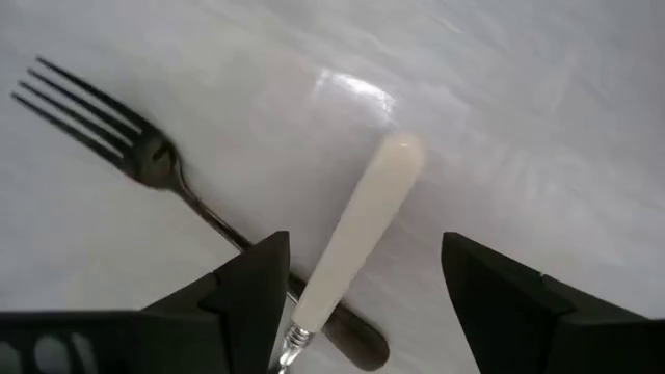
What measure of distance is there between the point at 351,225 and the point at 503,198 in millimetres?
63

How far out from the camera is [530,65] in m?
0.13

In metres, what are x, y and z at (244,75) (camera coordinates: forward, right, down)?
(0.133, -0.036, -0.045)

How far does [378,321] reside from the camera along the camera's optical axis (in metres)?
0.14

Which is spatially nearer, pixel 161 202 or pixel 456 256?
pixel 456 256

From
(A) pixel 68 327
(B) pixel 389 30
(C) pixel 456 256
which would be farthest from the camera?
(B) pixel 389 30

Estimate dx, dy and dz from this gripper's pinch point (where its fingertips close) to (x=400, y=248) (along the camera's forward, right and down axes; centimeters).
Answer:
(2.8, 1.5, 0.6)

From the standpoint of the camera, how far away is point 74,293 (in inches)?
5.70

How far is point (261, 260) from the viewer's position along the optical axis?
0.08 m

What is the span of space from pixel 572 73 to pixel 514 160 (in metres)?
0.04

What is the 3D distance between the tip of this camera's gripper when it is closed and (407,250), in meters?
0.03

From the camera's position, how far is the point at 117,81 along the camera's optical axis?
135mm

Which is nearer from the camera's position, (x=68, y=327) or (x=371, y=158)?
(x=68, y=327)

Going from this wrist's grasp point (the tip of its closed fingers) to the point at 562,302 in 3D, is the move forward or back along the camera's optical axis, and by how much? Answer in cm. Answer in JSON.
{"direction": "back", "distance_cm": 4.7}

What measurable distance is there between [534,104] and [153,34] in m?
0.15

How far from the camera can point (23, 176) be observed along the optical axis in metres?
0.14

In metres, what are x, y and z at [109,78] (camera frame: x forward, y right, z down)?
(0.135, -0.092, -0.045)

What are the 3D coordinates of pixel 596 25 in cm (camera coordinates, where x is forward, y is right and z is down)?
(12.6, 9.8, -6.1)

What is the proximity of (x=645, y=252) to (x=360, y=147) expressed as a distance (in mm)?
120

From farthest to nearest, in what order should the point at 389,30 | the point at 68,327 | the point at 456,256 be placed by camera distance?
1. the point at 389,30
2. the point at 456,256
3. the point at 68,327

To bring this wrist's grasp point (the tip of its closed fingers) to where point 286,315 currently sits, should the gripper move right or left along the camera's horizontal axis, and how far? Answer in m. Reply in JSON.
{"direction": "left", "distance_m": 0.032}

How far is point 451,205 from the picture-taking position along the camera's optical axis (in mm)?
134

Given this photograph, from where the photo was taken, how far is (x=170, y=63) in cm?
13.4

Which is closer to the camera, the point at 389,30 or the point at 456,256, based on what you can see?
the point at 456,256

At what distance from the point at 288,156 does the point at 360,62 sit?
0.151ft

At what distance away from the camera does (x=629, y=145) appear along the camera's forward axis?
0.425 ft
